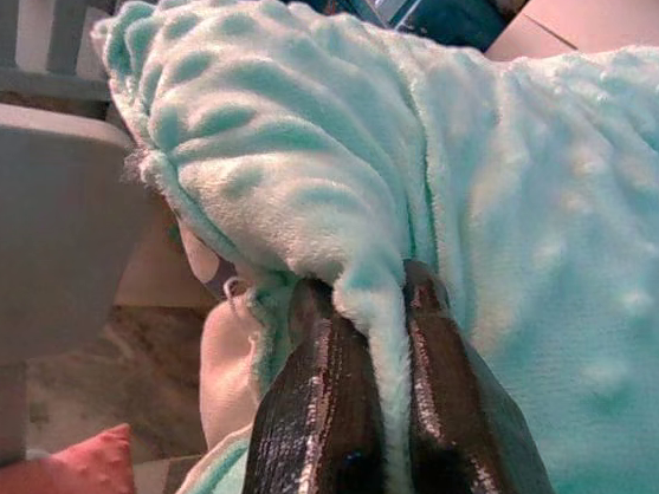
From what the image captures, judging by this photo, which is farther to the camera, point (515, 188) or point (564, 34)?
point (564, 34)

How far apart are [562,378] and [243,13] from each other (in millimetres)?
126

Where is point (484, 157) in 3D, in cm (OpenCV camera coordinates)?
(4.2, -2.4, 13.0)

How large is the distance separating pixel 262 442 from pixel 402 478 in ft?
0.063

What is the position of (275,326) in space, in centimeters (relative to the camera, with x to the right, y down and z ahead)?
(-1.2, 1.8, 10.8)

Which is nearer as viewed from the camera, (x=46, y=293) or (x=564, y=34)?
(x=46, y=293)

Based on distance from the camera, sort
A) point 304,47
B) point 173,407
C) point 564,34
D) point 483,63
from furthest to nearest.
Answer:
1. point 173,407
2. point 564,34
3. point 483,63
4. point 304,47

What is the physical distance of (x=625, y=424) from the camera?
9.9 cm

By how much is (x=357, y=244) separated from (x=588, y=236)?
0.240 ft

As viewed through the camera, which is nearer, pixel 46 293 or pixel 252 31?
pixel 252 31

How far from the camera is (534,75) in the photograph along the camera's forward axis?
177 mm

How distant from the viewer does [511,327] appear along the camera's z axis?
10.3 cm

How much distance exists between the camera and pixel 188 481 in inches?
4.03

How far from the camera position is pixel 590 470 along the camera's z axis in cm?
9.5

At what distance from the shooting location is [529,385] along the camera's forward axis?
100 mm

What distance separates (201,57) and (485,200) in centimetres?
8.1

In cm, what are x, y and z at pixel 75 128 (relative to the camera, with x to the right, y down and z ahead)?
(-14.9, -6.9, 28.4)

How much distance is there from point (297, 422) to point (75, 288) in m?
0.336

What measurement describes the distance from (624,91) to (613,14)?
481 millimetres

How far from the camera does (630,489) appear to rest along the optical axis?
3.75 inches

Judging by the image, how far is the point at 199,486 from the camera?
0.325 ft

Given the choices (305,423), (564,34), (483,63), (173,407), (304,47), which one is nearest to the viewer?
(305,423)

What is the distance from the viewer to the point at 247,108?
0.366 ft
